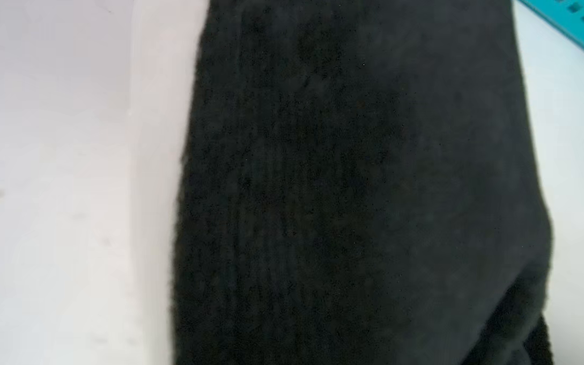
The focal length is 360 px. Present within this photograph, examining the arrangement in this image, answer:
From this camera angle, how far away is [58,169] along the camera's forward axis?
0.144 m

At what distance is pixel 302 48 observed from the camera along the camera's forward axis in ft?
0.293

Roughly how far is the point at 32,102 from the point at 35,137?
1.4cm

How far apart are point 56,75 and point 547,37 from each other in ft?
0.961

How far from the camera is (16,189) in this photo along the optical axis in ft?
0.451

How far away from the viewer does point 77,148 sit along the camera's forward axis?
0.486 feet

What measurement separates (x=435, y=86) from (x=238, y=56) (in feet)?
0.156

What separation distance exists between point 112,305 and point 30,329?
2.7 centimetres

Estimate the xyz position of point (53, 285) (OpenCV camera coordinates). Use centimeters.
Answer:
(-8.7, 3.5, 13.0)

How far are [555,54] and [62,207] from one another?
0.302 metres

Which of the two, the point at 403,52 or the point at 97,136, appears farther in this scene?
the point at 97,136

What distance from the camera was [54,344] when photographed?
0.124m

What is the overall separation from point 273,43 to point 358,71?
0.069ft

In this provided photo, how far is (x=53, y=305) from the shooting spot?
0.421 feet

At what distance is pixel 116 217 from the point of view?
0.143 metres

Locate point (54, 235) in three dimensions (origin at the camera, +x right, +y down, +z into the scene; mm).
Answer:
(-89, 19, 136)

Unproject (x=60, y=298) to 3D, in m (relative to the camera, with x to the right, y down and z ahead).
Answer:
(-0.085, 0.040, 0.129)

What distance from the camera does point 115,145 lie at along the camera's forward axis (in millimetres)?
153

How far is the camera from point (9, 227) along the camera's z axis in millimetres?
133
